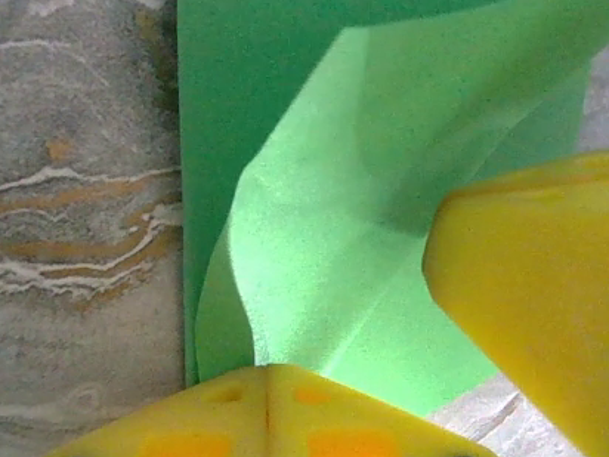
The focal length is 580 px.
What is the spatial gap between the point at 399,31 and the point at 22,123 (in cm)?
5.6

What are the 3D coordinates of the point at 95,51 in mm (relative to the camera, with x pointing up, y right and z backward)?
(19, -23, -60)

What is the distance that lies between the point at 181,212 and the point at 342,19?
0.035 metres

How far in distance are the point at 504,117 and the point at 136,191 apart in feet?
0.241

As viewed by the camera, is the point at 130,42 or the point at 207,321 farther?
the point at 207,321

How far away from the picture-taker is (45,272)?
0.066 metres

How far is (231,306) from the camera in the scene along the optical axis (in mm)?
85

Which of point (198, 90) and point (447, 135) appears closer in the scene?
point (198, 90)

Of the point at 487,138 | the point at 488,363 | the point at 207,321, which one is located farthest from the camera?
the point at 488,363

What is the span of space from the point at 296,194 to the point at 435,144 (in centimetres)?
2.9

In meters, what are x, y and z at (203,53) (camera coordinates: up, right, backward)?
(0.021, -0.012, -0.068)

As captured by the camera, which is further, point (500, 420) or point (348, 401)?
point (500, 420)

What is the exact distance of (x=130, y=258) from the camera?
72 millimetres

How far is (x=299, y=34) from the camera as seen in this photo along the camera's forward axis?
7.6 centimetres

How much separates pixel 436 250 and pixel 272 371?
30 mm

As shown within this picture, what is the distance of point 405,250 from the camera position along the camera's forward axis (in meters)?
0.107

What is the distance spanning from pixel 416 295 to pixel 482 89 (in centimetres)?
4.0

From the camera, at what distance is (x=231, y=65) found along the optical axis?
0.233 ft

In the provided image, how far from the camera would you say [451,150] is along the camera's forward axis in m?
0.104

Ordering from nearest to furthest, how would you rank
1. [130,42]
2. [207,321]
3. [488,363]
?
[130,42]
[207,321]
[488,363]

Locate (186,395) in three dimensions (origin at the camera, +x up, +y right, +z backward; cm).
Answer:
(-2.3, -1.6, -8.0)

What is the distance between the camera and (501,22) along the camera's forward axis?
0.102 m

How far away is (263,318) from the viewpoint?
0.090m
